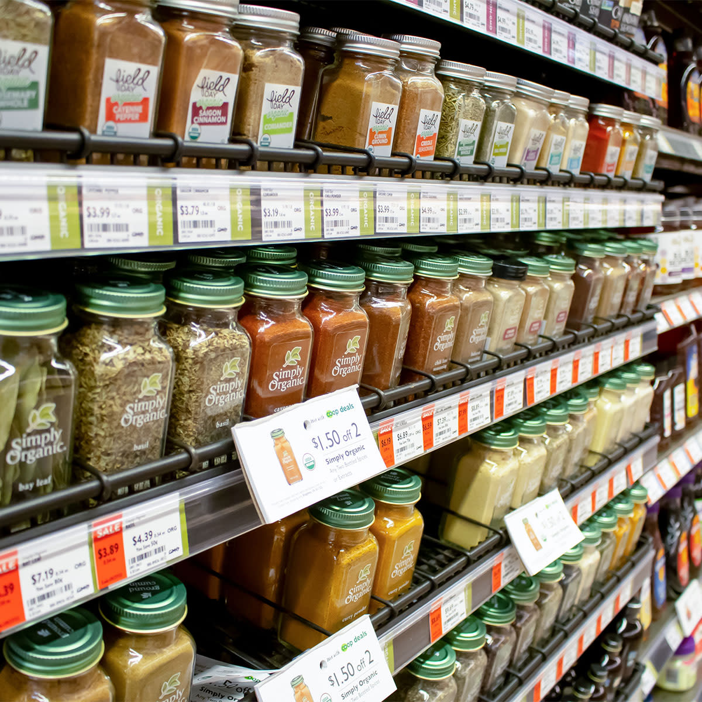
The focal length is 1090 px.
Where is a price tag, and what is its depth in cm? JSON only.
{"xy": [306, 453], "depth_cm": 77.7}
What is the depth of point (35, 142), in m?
0.618
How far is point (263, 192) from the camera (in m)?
0.743
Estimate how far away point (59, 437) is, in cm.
66.0
